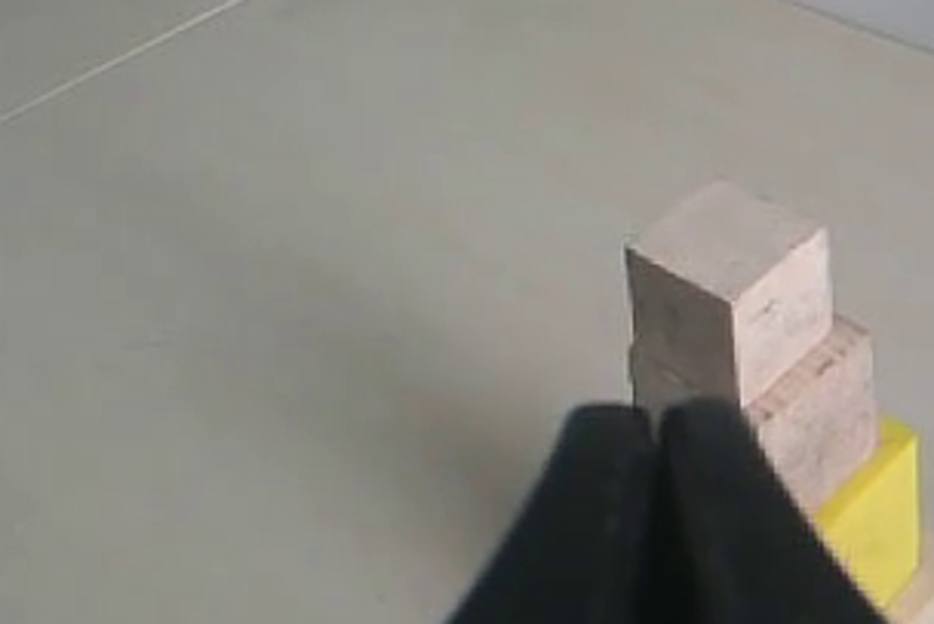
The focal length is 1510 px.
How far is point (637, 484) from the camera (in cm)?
10.1
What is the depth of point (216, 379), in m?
0.70
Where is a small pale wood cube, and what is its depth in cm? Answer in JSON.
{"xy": [726, 275], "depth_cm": 40.0}
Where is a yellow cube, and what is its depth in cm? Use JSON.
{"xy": [871, 521], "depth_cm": 44.4}
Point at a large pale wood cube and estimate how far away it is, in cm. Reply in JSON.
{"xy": [932, 607], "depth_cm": 47.9}
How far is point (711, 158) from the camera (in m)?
0.79
